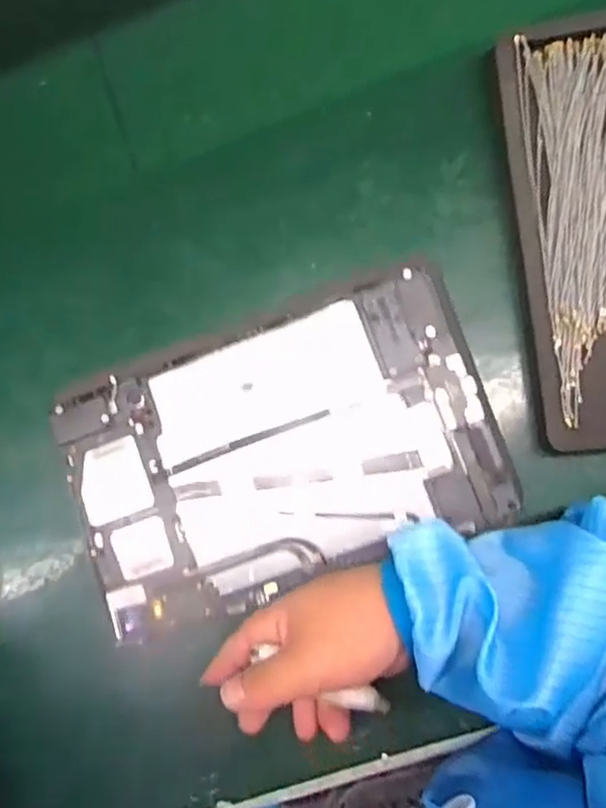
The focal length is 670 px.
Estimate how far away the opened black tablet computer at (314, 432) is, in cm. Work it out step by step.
Edge pixels: (82, 522), (484, 386)
True size ≈ 24.5 cm
Size in pixels = √((484 - 82)² + (522 - 386)²) = 424 px
Depth = focal length × true size / size in pixels = 670 × 24.5 / 424 = 38.7 cm
